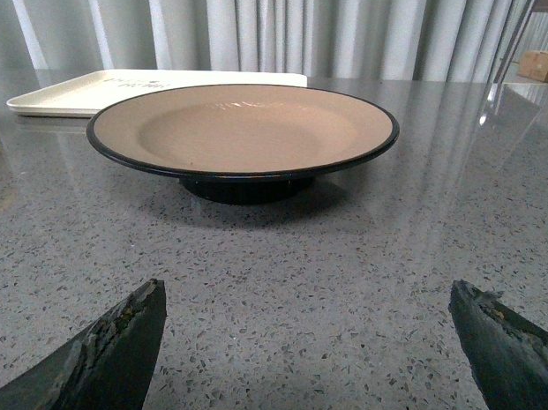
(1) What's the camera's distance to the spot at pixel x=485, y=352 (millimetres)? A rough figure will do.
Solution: 85 mm
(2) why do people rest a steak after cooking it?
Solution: Resting lets the meat hold on to more of its juices when it's cut.
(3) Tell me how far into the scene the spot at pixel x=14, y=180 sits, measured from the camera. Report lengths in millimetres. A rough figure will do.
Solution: 271 mm
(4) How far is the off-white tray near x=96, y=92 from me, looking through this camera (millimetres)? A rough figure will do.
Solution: 538 mm
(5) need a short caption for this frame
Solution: Round dish on a speckled grey table
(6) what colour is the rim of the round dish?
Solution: Black
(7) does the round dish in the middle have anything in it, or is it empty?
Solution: It's empty
